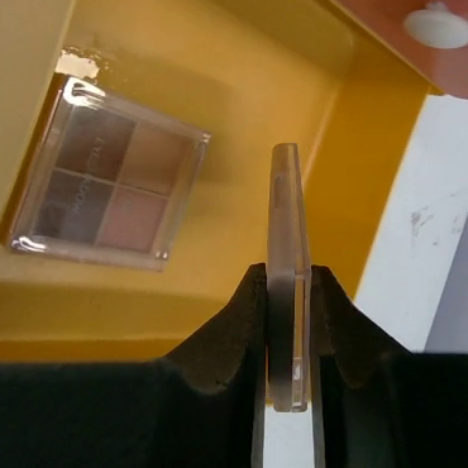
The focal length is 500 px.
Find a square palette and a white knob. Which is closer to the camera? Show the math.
Square palette: at (115, 163), depth ≈ 20.0 cm
White knob: at (433, 27), depth ≈ 15.3 cm
Compare the depths: 15.3 < 20.0
Closer to the camera: white knob
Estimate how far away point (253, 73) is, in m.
0.247
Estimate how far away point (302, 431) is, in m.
0.366
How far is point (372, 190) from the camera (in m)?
0.261
